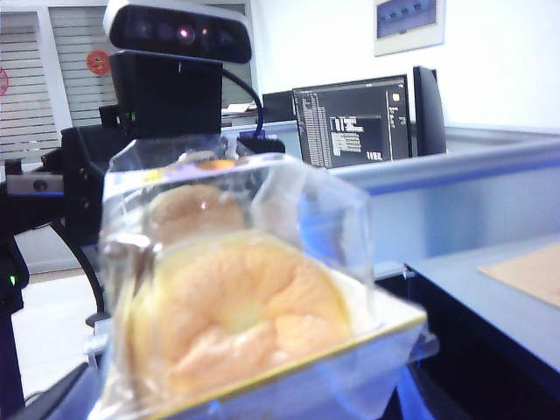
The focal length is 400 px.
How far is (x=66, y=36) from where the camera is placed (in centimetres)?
278.7

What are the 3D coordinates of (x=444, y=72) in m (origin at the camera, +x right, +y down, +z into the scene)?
(0.497, -0.428, 1.251)

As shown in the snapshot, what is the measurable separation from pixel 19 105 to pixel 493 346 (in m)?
3.29

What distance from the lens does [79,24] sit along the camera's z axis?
9.173 feet

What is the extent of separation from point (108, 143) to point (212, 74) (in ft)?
0.22

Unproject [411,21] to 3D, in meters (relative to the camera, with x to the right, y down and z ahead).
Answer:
(0.432, -0.640, 1.366)

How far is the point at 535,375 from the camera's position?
330 mm

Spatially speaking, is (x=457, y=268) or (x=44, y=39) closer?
(x=457, y=268)

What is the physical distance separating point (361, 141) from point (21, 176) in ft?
4.33

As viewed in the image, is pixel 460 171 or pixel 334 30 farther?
pixel 334 30

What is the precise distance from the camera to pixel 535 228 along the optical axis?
777 mm

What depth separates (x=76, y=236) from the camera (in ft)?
0.69

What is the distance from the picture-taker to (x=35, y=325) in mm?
2337

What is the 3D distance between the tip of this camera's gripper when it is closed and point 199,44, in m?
0.17

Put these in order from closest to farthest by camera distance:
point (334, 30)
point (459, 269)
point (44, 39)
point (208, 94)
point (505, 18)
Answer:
1. point (208, 94)
2. point (459, 269)
3. point (505, 18)
4. point (334, 30)
5. point (44, 39)

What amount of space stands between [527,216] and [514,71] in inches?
17.87

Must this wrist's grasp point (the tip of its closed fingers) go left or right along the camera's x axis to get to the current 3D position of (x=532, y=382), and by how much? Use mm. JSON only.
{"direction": "right", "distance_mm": 215}

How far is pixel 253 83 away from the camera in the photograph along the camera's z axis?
336.3 centimetres

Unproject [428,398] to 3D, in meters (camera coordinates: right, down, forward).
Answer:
(0.029, 0.039, 0.082)

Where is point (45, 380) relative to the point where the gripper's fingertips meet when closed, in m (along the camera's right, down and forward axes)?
(-1.110, 0.762, 1.761)

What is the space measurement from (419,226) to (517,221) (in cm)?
21.8

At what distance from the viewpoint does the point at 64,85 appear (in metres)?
2.85

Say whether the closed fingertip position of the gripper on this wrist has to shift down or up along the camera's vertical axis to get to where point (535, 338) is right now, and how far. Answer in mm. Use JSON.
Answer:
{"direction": "down", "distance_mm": 75}

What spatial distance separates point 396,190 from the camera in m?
0.65

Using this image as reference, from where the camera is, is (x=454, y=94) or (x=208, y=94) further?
(x=454, y=94)

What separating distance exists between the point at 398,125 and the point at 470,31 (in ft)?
1.05

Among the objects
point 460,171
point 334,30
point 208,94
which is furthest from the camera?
point 334,30
